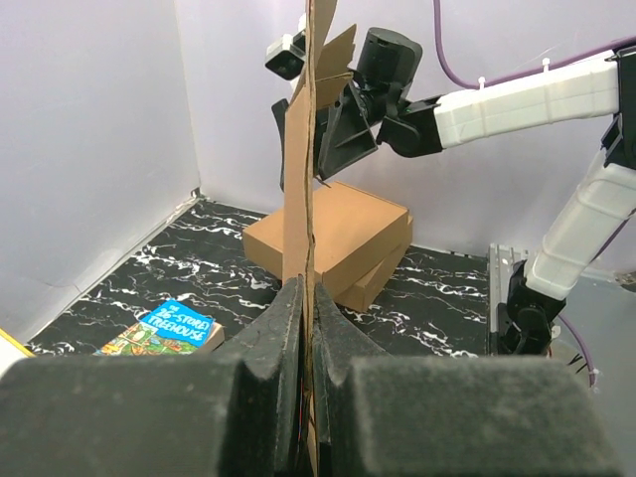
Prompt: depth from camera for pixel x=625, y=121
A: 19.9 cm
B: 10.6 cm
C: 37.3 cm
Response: C: 37.3 cm

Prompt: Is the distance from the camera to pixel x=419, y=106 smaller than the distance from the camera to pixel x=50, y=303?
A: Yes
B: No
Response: A: Yes

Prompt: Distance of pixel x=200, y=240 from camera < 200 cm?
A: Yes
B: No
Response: A: Yes

